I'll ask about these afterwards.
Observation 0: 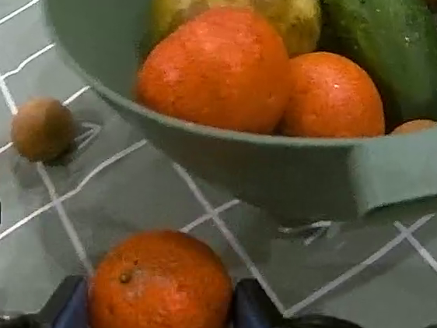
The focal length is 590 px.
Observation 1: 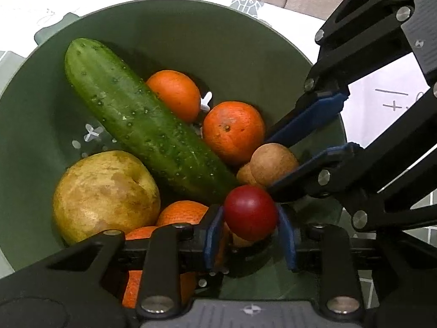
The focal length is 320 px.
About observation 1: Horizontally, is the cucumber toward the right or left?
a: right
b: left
b
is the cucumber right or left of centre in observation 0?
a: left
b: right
b
